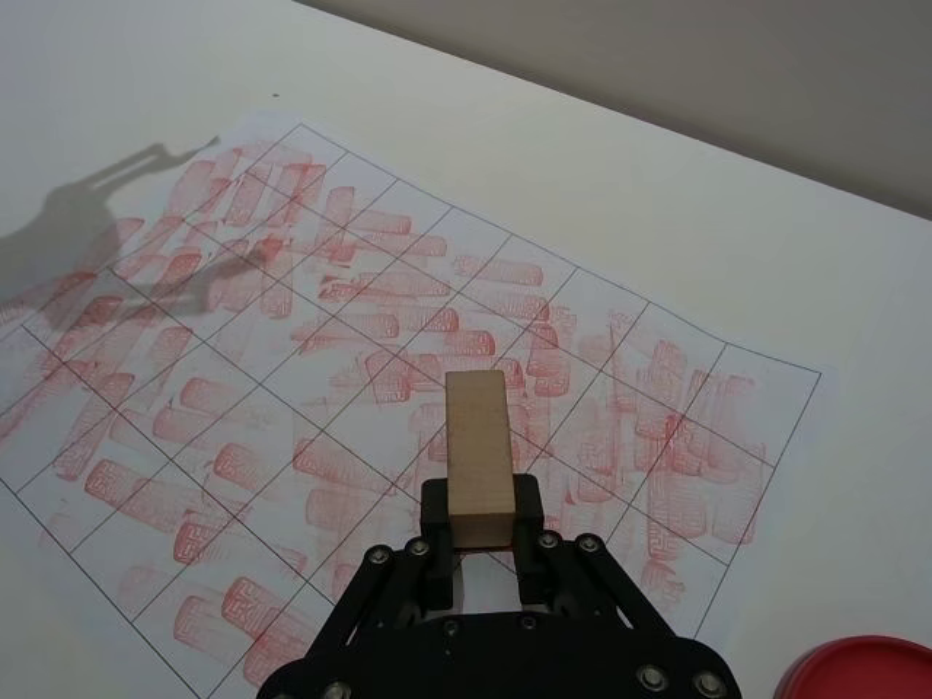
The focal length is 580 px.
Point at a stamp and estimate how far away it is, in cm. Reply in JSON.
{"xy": [481, 459], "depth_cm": 16.7}
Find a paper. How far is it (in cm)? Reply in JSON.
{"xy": [264, 366], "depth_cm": 22.1}
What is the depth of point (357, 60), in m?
0.328
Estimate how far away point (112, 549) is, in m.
0.185
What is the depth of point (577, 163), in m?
0.274
